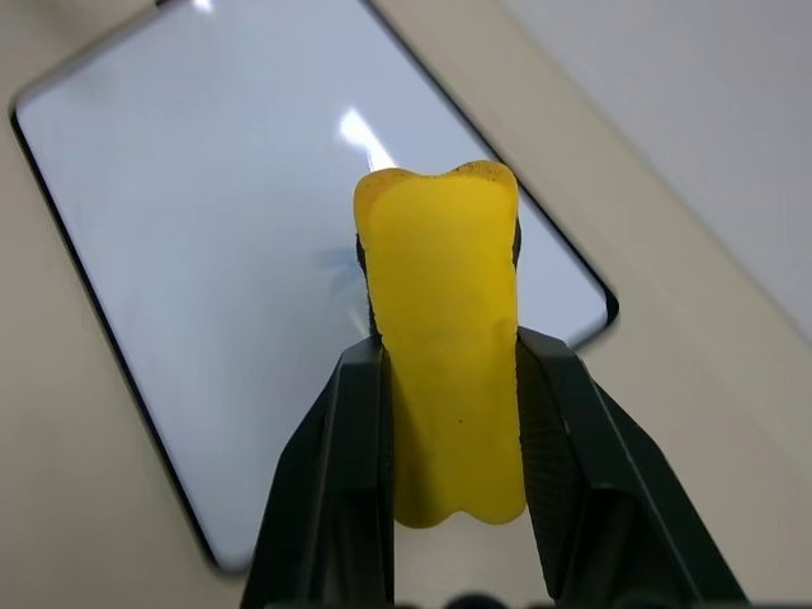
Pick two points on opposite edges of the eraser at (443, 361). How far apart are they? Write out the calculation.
Real size ~ 6.1 cm
Edge pixels: (434, 175), (451, 514)
Apparent size = sqrt((451 - 434)**2 + (514 - 175)**2) = 339 px
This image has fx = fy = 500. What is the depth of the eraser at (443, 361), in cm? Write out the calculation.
Depth = focal length * real size / apparent size = 500 * 6.1 / 339 = 9.0 cm
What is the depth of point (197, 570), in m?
0.216
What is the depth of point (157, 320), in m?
0.243
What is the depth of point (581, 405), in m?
0.071
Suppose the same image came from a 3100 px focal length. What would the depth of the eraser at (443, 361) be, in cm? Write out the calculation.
Depth = focal length * real size / apparent size = 3100 * 6.1 / 339 = 55.8 cm
